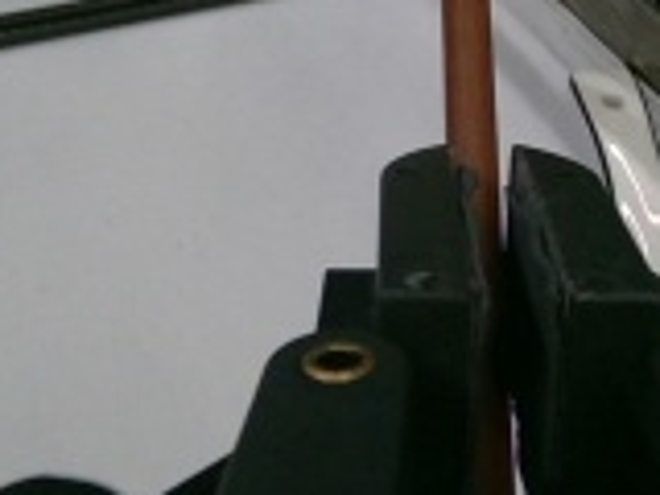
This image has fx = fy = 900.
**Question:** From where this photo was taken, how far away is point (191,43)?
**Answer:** 0.276 meters

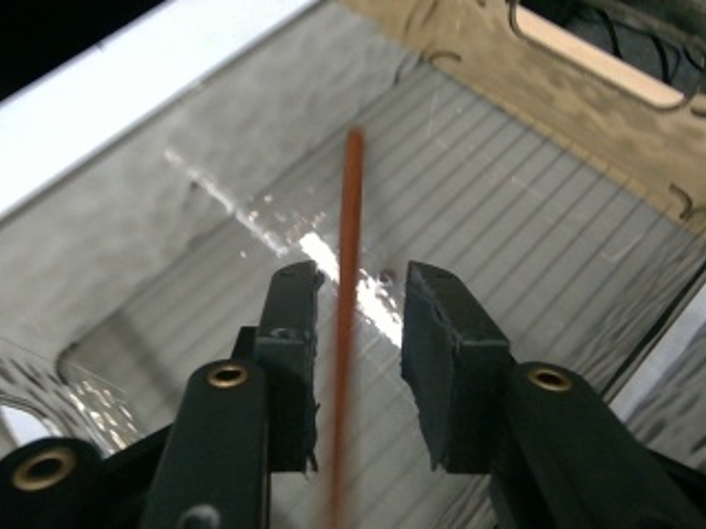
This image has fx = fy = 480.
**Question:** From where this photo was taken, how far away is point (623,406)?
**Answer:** 0.186 meters

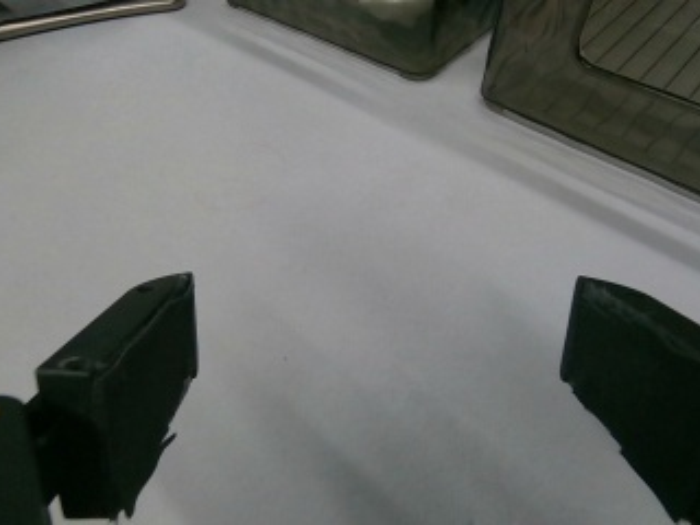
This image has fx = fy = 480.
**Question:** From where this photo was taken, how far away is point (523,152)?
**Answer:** 0.191 meters

